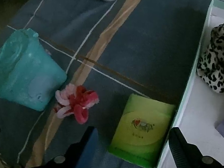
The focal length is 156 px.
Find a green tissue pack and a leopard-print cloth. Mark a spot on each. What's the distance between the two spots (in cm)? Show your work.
Green tissue pack: pixel (141, 133), depth ≈ 13.3 cm
Leopard-print cloth: pixel (217, 64), depth ≈ 14.2 cm
Offset in the image plane ≈ 10.2 cm
Depth offset = 14.2 - 13.3 = 0.9 cm
Distance = √(offset in the image plane² + depth offset²) = √(10.2² + 0.9²) = 10.2 cm
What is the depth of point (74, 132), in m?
0.166
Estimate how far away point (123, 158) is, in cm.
12.9
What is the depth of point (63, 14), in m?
0.256
